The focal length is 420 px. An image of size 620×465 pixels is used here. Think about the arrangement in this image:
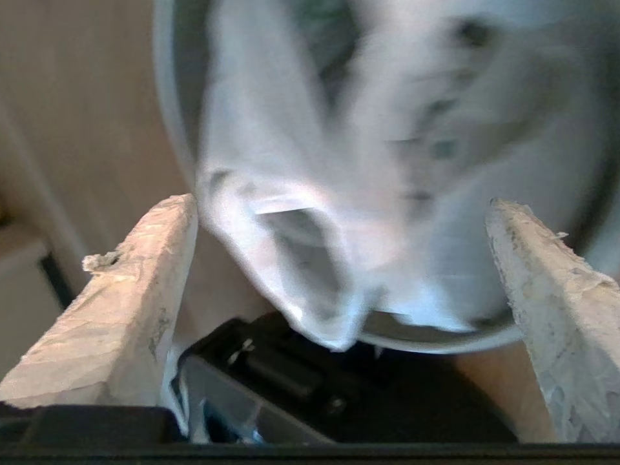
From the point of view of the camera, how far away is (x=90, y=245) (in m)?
1.381

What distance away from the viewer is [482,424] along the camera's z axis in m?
0.542

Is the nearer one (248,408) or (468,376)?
(248,408)

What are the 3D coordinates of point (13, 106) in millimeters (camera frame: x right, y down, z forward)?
(-869, -369, 1213)

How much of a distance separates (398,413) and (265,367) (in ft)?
0.501

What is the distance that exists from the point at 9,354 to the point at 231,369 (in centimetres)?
171.7

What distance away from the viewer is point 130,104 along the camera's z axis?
32.13 inches

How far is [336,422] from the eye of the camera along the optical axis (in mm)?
419

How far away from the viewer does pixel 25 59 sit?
40.33 inches

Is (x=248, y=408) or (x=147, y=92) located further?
(x=147, y=92)

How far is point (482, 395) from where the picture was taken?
1.928 ft

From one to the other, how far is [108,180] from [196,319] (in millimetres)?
423

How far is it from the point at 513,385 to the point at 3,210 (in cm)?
219.6

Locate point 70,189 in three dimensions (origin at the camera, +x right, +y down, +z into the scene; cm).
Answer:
(-71.5, -12.9, 124.0)

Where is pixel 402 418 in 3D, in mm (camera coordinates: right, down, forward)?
(95, 192, 430)

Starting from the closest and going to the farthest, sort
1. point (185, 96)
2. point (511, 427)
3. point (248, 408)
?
point (185, 96), point (248, 408), point (511, 427)

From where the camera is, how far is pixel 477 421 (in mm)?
541

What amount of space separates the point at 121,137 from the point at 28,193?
90.1 centimetres

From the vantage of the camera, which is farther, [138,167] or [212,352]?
[138,167]

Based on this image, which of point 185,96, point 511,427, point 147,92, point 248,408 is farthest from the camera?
point 147,92

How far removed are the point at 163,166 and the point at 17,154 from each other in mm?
903

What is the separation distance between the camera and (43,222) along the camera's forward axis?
160.1cm

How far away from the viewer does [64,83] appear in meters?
0.952
